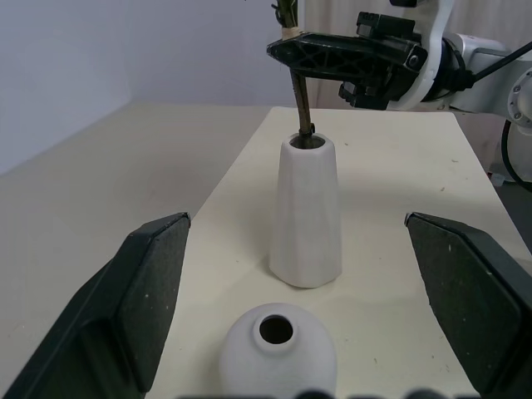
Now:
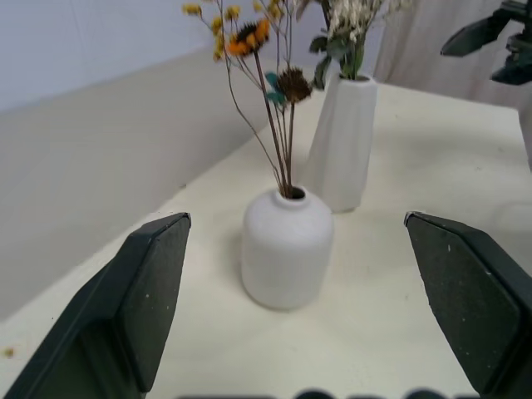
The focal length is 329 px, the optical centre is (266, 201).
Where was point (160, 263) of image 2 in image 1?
on the gripper
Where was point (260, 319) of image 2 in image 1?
out of view
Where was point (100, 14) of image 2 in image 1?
out of view
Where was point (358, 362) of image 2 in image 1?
out of view
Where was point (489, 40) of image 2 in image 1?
moved
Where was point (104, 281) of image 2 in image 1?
on the gripper
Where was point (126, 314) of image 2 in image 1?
on the gripper
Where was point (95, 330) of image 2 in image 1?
on the gripper
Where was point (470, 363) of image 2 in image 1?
on the gripper
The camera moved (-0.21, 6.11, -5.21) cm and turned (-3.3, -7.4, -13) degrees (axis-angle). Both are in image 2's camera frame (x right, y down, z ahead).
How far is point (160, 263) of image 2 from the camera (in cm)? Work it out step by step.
Same point in image 1: it moves with the camera, so can't triangulate
Depth by eye ≈ 7.7 cm
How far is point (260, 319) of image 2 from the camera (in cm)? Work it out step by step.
Same point in image 1: out of view, so can't triangulate
Depth by eye ≈ 26.6 cm
